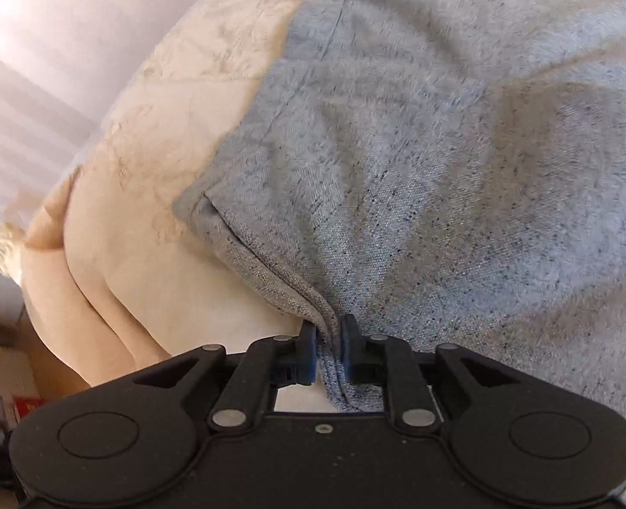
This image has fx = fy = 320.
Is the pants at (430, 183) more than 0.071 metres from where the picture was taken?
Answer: yes
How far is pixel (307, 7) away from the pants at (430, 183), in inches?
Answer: 9 inches
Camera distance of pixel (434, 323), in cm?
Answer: 14 centimetres
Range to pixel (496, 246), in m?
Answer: 0.13 metres
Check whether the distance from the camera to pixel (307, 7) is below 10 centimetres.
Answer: no
